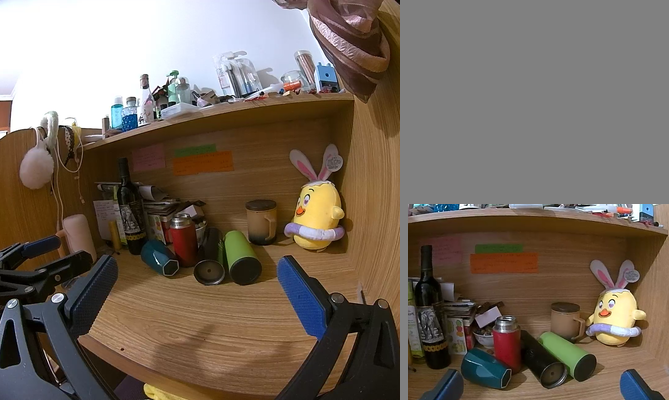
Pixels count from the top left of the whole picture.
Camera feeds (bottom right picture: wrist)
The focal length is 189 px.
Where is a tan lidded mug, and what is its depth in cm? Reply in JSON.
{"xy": [566, 321], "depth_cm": 55.3}
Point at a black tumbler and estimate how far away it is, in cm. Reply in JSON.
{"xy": [542, 363], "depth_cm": 37.3}
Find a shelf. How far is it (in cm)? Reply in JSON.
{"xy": [511, 220], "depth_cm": 37.2}
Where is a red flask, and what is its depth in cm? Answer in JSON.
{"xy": [507, 342], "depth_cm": 39.4}
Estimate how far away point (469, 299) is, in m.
0.536
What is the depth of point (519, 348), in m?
0.417
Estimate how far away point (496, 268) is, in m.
0.560
